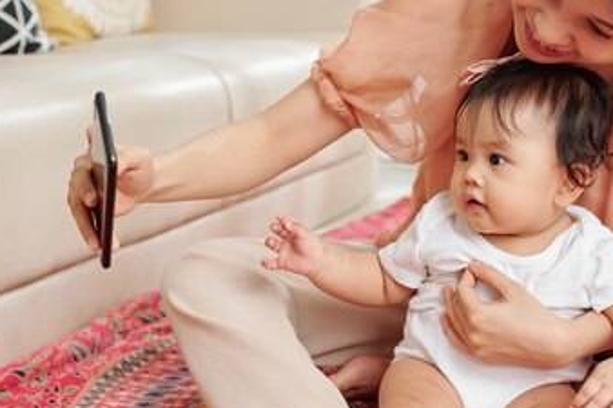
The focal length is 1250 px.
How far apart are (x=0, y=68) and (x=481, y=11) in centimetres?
94

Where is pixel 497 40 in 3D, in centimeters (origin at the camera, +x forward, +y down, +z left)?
(133, -17, -20)

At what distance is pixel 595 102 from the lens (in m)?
1.21

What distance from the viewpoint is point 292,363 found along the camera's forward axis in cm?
125

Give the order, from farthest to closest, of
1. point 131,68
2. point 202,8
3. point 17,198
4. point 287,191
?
point 202,8 > point 287,191 > point 131,68 > point 17,198

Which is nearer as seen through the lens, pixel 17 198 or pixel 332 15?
pixel 17 198

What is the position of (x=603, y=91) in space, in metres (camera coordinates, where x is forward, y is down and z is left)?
(1.22, -0.11, -0.29)

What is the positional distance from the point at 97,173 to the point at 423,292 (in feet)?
1.22

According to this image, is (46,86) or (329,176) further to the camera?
(329,176)

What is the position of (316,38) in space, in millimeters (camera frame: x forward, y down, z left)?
(2679, -354, -21)

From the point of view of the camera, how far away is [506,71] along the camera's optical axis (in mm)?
1236

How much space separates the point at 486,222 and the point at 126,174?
0.36 m

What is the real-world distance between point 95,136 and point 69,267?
67 cm

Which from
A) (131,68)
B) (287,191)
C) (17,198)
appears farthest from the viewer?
(287,191)

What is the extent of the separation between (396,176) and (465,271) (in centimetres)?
210

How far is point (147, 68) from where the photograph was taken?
6.64 feet

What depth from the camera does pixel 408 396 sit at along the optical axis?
1.24 metres

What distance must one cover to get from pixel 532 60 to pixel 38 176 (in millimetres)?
730

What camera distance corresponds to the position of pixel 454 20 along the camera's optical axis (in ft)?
4.43

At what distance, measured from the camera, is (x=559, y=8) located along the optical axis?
3.62 ft

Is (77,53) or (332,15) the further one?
(332,15)

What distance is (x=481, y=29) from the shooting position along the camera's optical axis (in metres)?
1.33

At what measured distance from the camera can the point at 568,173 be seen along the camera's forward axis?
1212mm
